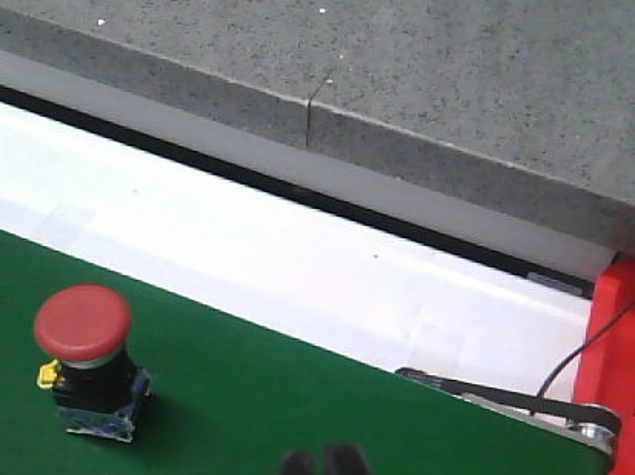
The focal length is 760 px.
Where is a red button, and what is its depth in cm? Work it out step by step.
Location: (85, 320)
Edge pixels: (35, 335), (129, 311)
Size in the image = sqrt((129 - 35)^2 + (335 - 311)^2) = 97 px
Real size: about 3.6 cm
Depth = focal length * real size / size in the image = 760 * 3.6 / 97 = 28.2 cm
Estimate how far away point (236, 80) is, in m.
0.50
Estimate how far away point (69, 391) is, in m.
0.33
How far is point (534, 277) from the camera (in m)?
0.54
